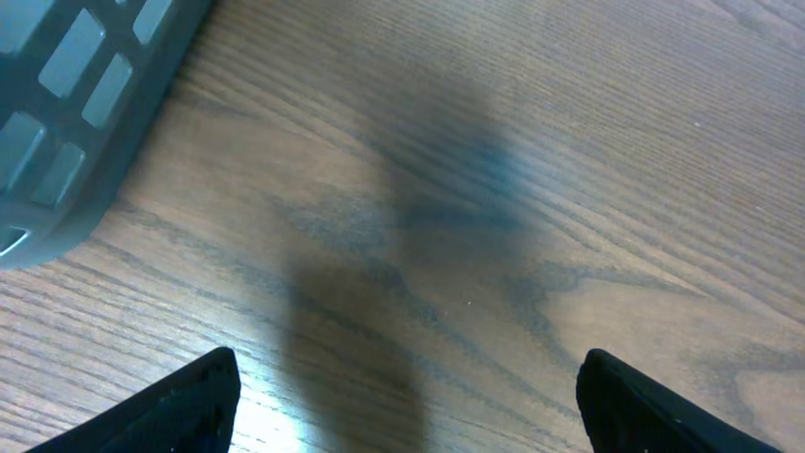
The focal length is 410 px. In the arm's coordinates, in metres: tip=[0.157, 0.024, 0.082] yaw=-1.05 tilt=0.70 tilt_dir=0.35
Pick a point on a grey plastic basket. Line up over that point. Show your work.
Grey plastic basket: pixel (91, 50)
Spot straight below the gripper: (372, 348)
Gap right in the image ~ -0.098 m
Gap up in the image ~ 0.096 m
Image right, in the arm's axes = (cos(yaw), sin(yaw)) = (cos(-1.05), sin(-1.05)) = (0.498, -0.867)
Image up, in the arm's axes = (-sin(yaw), cos(yaw)) = (0.867, 0.498)
Move = gap right * image right + gap up * image up = -0.098 * (0.498, -0.867) + 0.096 * (0.867, 0.498) = (0.034, 0.133) m
Target = tip + move = (0.157, 0.024) + (0.034, 0.133) = (0.191, 0.157) m
Distance to move = sqrt(0.034**2 + 0.133**2) = 0.137 m
Lined up before the move (within 0.02 m)? 0.137 >= 0.02, so no
